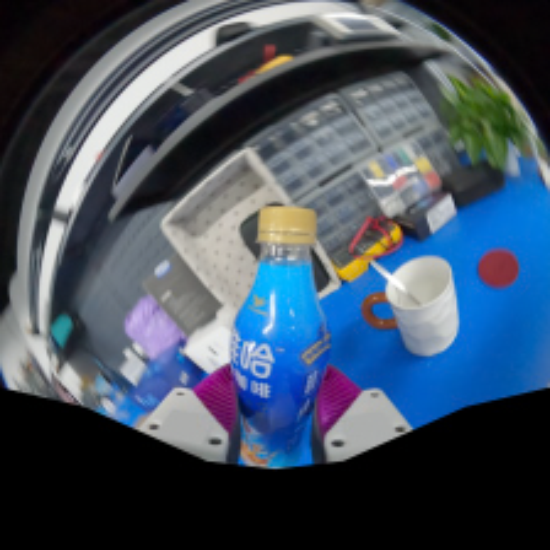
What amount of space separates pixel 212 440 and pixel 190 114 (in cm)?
65.9

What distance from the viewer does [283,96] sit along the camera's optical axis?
0.414 meters

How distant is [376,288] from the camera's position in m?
0.366

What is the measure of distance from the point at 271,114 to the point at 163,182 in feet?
1.218

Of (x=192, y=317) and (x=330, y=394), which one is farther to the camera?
(x=192, y=317)

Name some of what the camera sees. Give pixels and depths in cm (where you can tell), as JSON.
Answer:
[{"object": "blue drink bottle", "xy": [278, 344], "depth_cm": 8.7}, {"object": "white mug", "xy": [423, 305]}, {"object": "grey tray", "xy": [217, 246], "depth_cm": 50.6}, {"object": "green plant", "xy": [487, 119]}, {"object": "blue tabletop", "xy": [467, 369]}]

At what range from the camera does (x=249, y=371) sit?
3.66 inches

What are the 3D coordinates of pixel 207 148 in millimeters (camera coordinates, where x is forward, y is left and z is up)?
(548, 210, 381)

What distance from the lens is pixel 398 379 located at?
20.0 centimetres

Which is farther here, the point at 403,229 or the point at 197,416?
the point at 403,229

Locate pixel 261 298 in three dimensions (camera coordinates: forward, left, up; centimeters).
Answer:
(9.3, 0.6, -1.1)

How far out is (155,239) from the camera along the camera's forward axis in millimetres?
691

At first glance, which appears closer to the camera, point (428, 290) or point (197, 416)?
point (197, 416)

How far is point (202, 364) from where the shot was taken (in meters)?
0.480

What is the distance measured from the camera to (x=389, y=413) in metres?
0.069

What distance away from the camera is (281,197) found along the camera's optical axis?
0.387m

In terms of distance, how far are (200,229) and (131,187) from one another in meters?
0.202

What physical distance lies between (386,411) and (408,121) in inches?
24.93
